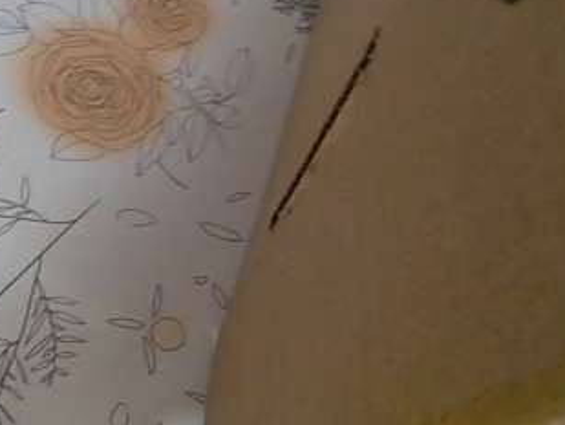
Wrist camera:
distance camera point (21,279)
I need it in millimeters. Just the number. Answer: 174
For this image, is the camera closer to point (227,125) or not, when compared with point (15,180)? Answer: no
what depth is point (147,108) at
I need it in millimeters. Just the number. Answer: 213
